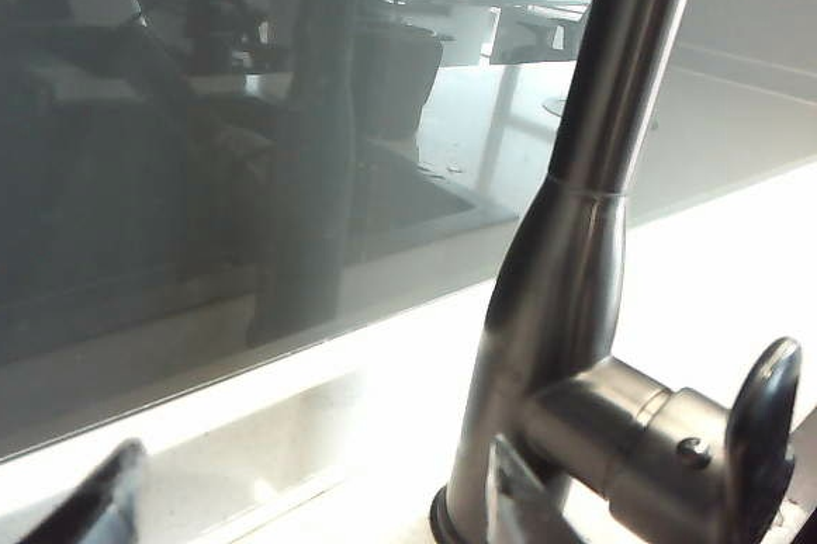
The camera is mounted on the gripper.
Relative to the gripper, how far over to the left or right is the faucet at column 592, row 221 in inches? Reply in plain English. About 2.7 inches to the right.
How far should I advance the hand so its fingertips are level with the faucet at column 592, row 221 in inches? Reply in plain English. Approximately 3.6 inches.
